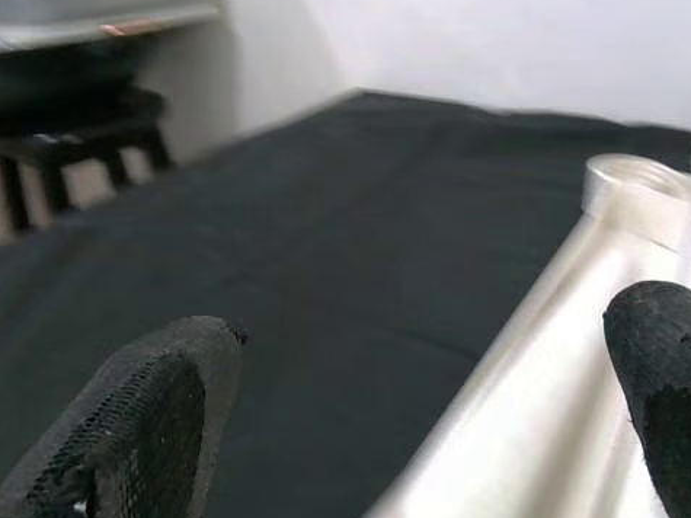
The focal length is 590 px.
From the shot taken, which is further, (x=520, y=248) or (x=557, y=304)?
(x=520, y=248)

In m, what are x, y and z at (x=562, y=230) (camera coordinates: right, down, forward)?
(0.145, -0.019, 0.387)

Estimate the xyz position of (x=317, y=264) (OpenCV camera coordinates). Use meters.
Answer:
(-0.017, 0.003, 0.368)

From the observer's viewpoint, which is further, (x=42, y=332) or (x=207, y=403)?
(x=42, y=332)

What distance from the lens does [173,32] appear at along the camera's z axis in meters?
0.844

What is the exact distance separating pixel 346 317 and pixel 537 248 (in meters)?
0.138

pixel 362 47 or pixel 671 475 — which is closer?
pixel 671 475

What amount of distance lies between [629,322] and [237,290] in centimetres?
27.7

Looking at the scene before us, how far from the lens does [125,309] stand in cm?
33.2

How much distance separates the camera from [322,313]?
319 millimetres

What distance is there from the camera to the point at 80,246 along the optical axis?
401 mm

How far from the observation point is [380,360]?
0.281 meters

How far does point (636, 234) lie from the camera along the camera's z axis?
0.327 meters

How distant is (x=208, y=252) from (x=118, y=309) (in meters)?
0.073

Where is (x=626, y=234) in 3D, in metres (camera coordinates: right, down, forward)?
(0.161, -0.014, 0.330)

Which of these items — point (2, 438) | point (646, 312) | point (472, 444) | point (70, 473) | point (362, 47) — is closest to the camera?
point (70, 473)

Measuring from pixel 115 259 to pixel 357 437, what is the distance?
0.223m

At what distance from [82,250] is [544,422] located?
32.3cm

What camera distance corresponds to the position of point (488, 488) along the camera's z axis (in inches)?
6.06

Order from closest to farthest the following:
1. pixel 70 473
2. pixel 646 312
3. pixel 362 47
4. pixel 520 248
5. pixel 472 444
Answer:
pixel 70 473
pixel 646 312
pixel 472 444
pixel 520 248
pixel 362 47

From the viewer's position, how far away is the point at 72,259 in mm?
385

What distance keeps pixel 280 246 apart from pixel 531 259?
0.161 meters

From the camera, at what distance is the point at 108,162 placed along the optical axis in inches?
34.98
